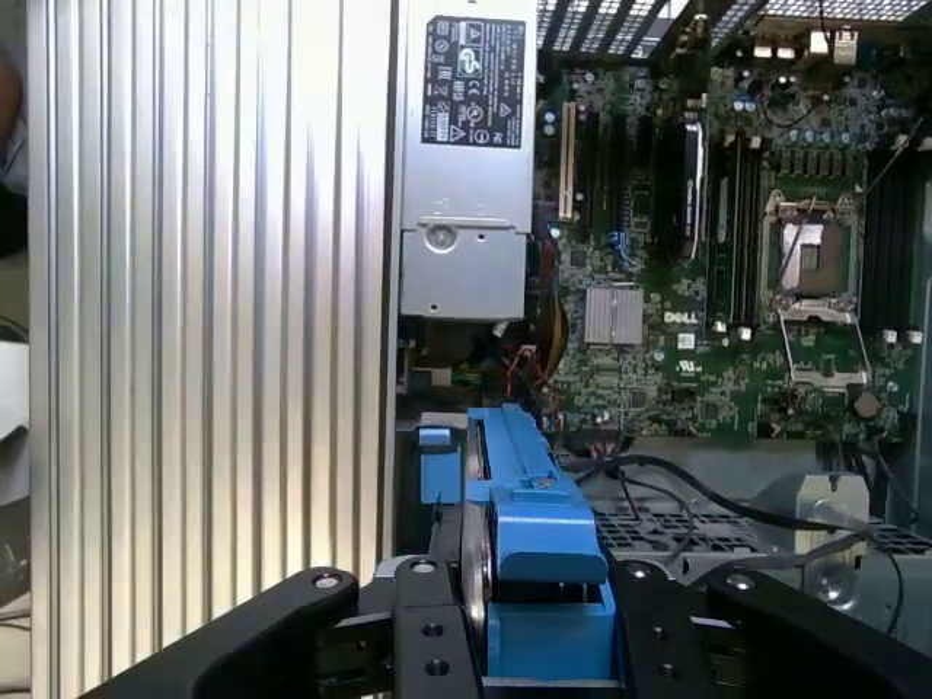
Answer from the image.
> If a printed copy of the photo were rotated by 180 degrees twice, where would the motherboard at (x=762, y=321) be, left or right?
Right
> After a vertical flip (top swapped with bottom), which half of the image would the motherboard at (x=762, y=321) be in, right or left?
Right
